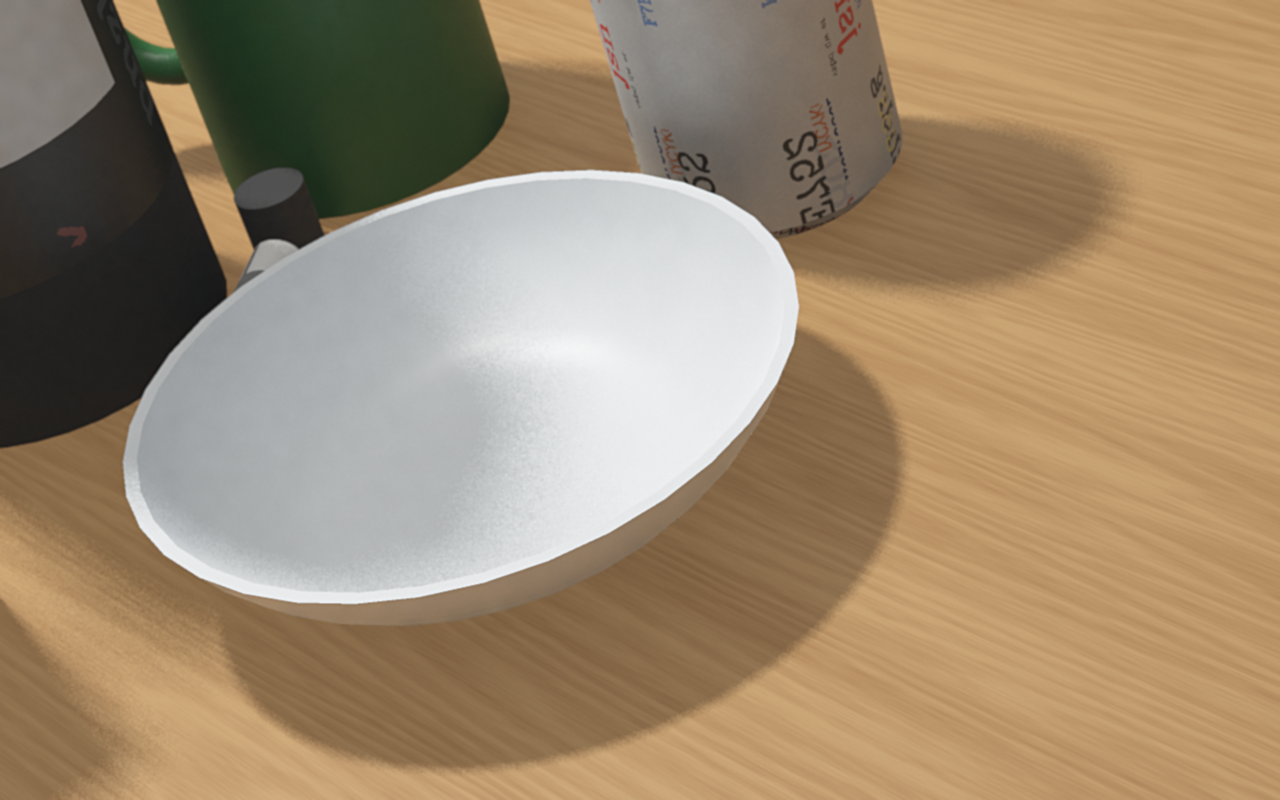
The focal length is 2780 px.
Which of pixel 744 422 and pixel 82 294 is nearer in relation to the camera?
pixel 744 422

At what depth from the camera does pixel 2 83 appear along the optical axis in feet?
2.002

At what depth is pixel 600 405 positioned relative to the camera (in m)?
0.605

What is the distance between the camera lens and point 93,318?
645mm

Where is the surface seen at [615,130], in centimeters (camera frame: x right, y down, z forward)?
(-0.6, -6.8, 70.6)

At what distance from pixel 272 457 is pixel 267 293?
0.040 m

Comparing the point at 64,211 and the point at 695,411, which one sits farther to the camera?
the point at 64,211

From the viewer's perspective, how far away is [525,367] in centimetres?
62.4

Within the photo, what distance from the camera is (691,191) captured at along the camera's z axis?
0.609 m

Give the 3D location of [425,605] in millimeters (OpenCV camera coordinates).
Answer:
(-40, 39, 523)

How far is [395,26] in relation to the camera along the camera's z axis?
68.2cm

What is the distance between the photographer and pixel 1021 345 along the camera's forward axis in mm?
591

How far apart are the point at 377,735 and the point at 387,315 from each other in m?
0.123

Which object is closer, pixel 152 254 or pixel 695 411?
pixel 695 411

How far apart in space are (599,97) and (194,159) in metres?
0.114

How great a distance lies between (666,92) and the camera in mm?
623

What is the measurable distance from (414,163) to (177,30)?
0.220ft

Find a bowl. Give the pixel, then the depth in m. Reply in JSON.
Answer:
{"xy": [464, 398], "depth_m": 0.620}
